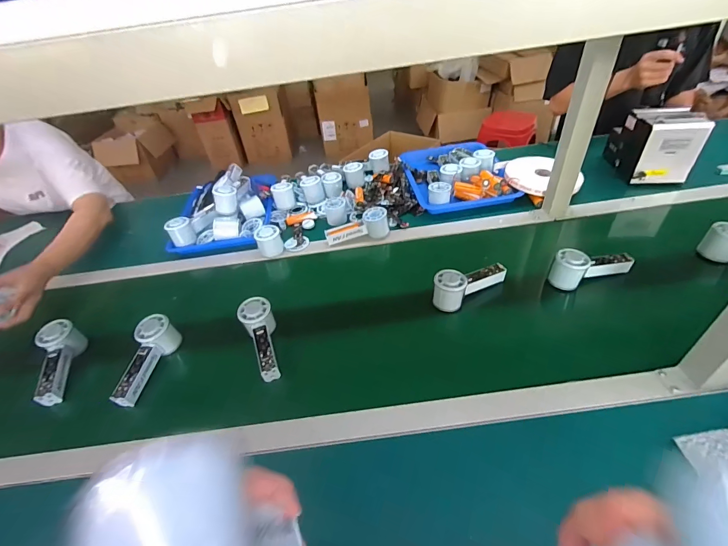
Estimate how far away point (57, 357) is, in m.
0.59
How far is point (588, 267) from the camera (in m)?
0.63
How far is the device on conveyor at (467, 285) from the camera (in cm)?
66.9
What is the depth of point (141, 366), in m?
0.58
